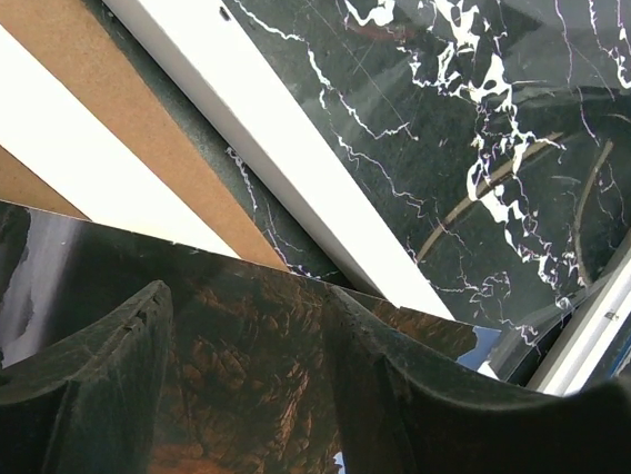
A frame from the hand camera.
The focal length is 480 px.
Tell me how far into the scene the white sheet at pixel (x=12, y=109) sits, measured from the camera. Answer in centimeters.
12.6 cm
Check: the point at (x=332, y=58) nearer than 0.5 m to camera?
yes
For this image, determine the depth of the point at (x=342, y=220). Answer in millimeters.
185 mm
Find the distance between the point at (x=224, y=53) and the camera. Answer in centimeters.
13.9 cm
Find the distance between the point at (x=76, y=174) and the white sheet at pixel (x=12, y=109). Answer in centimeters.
2.5 cm
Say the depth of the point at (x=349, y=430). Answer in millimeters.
108 mm
